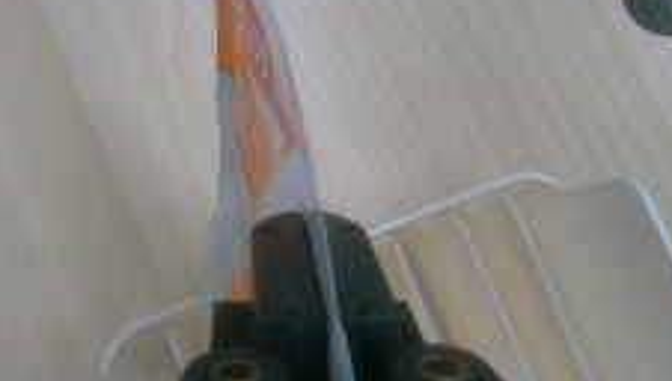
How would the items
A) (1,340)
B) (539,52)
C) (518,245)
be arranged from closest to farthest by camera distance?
(1,340) < (518,245) < (539,52)

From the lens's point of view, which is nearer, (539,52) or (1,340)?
(1,340)

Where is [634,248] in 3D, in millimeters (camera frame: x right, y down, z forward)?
(148, 30, 347)

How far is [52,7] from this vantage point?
33.5 centimetres

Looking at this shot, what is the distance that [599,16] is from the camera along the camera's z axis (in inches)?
15.19

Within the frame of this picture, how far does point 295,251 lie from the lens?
9.8 centimetres

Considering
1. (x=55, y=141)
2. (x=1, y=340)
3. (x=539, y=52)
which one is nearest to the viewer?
(x=1, y=340)

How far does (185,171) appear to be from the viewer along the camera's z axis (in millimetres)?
328

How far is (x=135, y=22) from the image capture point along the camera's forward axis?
1.119ft

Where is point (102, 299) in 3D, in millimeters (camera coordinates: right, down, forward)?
(-117, 54, 309)

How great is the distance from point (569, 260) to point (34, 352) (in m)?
0.275

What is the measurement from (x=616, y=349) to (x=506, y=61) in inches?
6.31

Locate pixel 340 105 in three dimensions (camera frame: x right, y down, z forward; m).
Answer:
(0.001, -0.045, 0.351)

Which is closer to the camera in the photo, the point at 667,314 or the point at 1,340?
the point at 1,340

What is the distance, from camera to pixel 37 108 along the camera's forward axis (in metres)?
0.323

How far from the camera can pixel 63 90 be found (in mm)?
327

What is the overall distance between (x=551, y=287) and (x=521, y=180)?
0.188 ft

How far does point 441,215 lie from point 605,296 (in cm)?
9.0

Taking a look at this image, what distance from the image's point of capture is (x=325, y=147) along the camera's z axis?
0.345m

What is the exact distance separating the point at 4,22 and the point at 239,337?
12.40 inches

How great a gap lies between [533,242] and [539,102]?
0.077 metres

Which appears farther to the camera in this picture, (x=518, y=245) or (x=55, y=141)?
(x=518, y=245)

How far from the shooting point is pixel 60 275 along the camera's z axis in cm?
30.8
